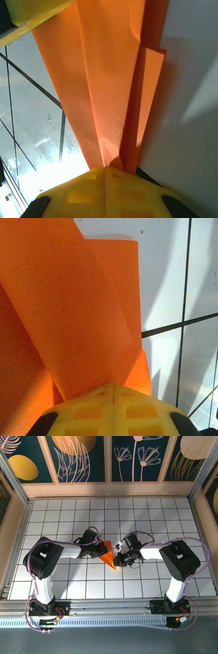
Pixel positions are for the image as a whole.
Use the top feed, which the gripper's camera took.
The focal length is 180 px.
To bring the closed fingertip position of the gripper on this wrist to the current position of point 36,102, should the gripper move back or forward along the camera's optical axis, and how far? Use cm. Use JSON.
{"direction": "forward", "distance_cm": 4.9}

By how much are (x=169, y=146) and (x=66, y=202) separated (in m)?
0.04

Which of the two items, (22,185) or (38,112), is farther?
(22,185)

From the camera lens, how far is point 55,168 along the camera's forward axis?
14.8 cm

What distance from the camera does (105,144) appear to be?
0.09 metres

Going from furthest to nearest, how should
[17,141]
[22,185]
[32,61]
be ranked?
[22,185] > [17,141] > [32,61]

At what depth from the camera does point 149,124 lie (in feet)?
0.23

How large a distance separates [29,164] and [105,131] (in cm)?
15.2

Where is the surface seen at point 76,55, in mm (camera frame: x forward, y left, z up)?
(89, 16, 27)

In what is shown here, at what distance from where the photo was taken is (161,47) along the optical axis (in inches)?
2.40

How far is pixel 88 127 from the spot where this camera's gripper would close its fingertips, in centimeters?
2.7

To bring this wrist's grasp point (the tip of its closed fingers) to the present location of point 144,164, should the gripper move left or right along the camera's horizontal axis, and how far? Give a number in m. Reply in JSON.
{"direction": "right", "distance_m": 0.018}

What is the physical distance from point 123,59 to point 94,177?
51 millimetres

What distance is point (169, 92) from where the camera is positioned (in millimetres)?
63

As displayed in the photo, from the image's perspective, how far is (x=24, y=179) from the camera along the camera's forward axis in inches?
8.92

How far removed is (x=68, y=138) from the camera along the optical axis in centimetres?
12.0

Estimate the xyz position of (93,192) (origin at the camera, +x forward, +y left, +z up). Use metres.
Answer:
(0.066, 0.006, -0.031)

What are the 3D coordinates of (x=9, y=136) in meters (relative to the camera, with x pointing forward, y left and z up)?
(0.229, 0.131, -0.036)

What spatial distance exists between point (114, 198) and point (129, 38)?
5.7 cm

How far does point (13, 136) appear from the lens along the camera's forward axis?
21.7 centimetres

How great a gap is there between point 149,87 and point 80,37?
1.63 inches

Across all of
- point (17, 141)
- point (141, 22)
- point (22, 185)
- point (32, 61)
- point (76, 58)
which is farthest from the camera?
point (22, 185)

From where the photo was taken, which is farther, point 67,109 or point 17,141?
point 17,141

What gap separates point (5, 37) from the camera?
0.06m

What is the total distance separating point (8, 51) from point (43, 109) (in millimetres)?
70

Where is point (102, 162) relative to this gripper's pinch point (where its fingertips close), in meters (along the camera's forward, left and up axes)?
(0.000, 0.001, 0.008)

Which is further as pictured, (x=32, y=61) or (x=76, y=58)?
(x=32, y=61)
